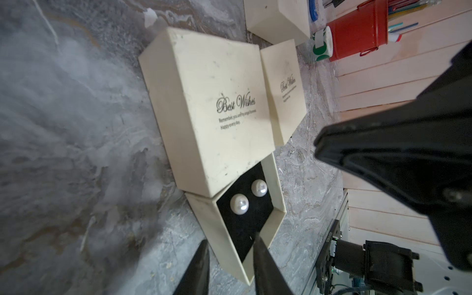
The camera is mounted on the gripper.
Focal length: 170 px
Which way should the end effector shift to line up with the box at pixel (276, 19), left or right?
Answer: Going by the photo, right.
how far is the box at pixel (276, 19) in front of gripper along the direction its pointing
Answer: 133 mm along the approach axis.
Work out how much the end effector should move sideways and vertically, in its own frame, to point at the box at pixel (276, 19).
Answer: You'd move 43 mm to the right and 122 mm up.
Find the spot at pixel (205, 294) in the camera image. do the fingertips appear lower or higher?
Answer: The fingertips are higher in the camera image.
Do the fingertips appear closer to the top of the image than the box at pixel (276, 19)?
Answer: No.
